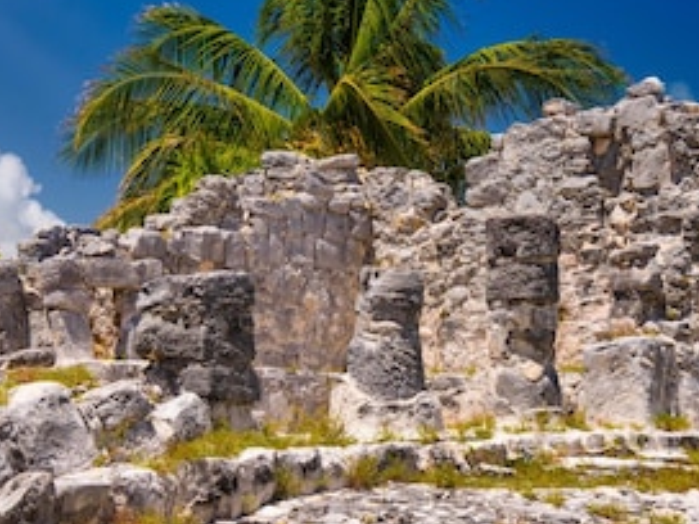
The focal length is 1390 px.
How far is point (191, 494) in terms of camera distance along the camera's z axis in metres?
8.33

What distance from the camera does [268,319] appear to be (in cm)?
1648

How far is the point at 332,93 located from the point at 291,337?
6.06m

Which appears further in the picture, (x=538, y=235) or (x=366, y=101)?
(x=366, y=101)

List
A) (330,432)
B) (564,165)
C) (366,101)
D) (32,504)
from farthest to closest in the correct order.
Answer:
(366,101)
(564,165)
(330,432)
(32,504)

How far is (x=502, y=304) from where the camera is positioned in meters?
13.3

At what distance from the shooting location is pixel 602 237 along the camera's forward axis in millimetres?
15816

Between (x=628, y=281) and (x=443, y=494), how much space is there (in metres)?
6.18

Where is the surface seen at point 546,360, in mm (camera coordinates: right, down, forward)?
(1831, 922, 13200)

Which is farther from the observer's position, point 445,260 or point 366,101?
point 366,101

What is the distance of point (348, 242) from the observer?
17.6 metres

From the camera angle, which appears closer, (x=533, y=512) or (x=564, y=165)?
(x=533, y=512)

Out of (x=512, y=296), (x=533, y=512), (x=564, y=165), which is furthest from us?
(x=564, y=165)

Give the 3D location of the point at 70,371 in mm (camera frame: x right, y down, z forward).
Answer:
(-2636, 1034, 13005)

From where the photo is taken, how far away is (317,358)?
56.1 ft

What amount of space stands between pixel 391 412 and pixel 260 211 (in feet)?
16.0

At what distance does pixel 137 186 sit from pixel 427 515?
1387 cm

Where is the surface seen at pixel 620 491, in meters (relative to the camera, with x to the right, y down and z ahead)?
(1.91, 1.62, 10.03)

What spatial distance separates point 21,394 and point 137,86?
13.7 metres

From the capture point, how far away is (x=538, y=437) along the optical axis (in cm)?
1153

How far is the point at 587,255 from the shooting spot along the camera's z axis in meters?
15.9

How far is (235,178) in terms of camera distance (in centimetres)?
1752

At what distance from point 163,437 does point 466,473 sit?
2.42 m
